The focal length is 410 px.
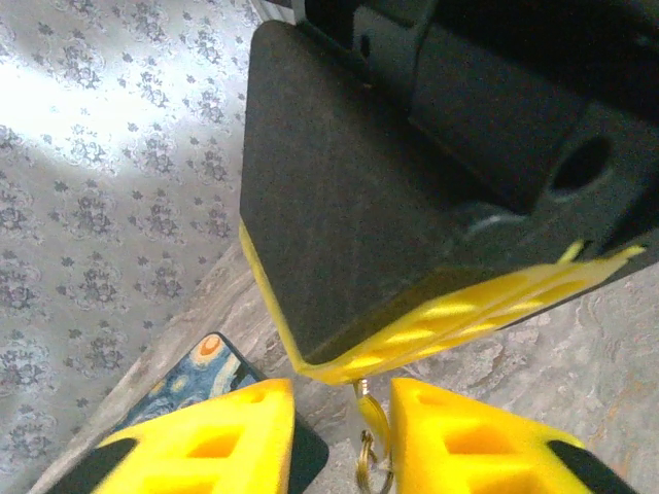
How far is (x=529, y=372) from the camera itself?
0.894 feet

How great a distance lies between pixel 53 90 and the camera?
45.6 cm

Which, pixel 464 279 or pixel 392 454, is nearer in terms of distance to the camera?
pixel 464 279

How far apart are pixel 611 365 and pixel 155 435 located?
28.1cm

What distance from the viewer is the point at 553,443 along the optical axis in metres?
0.06

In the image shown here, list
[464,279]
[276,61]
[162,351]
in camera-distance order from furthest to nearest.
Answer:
[162,351]
[276,61]
[464,279]

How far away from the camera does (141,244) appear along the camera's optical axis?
531mm

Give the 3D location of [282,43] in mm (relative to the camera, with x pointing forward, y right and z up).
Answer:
(62, -7, 31)

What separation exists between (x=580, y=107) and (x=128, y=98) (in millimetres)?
582

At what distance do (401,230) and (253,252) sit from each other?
4.0 centimetres

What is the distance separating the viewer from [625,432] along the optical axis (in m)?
0.22

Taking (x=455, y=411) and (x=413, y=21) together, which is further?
(x=455, y=411)

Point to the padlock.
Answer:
(369, 437)

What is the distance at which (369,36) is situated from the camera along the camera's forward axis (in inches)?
1.97

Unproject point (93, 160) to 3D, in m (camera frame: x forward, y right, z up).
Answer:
(0.488, -0.285, 0.106)

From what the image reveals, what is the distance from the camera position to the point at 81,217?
0.48 meters

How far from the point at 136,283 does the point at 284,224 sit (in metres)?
0.53

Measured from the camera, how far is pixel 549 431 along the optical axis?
66 millimetres
